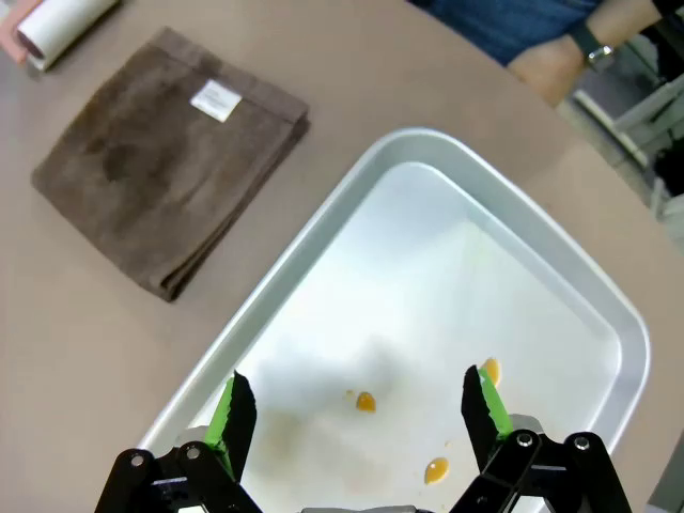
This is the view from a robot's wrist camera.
* **depth to the wristwatch seen at (593, 48):** 31.7 centimetres
* **Euclidean the wristwatch seen at (593, 48)–the silver metal tray seen at (460, 268):** 31.0 centimetres
* **the silver metal tray seen at (460, 268) distance from viewpoint:** 26.7 centimetres
* **measured distance point (153, 216) to point (417, 79):** 22.8 centimetres
* **point (359, 226) range from camera:** 26.1 centimetres
* **closer to viewer point (417, 79) vs point (107, 351):** point (107, 351)
* **z offset point (651, 313) from point (31, 337):** 7.0 centimetres
